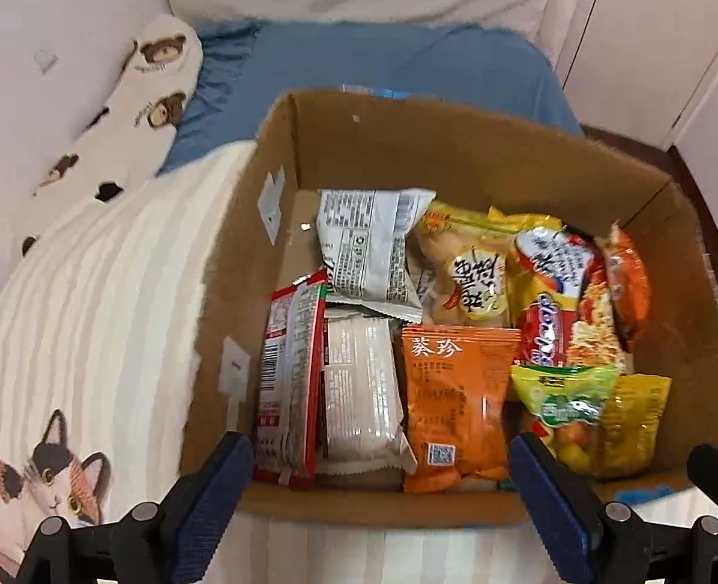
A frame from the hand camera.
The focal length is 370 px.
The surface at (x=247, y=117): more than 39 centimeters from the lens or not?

yes

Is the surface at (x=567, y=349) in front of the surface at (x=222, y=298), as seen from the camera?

no

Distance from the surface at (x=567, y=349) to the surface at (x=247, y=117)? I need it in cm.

98

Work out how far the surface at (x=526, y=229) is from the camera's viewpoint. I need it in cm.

29

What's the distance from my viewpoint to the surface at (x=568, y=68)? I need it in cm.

129

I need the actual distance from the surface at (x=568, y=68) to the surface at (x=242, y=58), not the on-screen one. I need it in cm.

138

